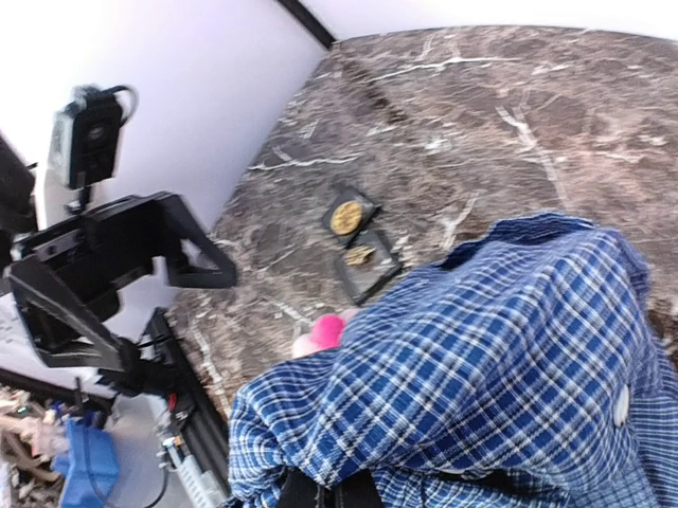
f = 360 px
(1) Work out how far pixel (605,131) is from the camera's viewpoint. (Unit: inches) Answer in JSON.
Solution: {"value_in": 11.1}
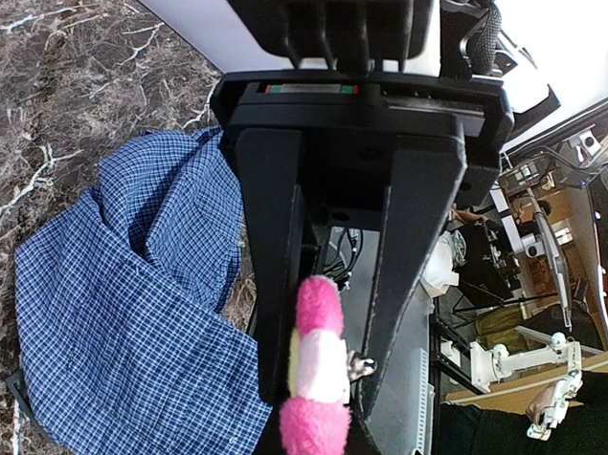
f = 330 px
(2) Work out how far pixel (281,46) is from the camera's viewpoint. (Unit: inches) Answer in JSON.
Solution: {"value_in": 2.3}
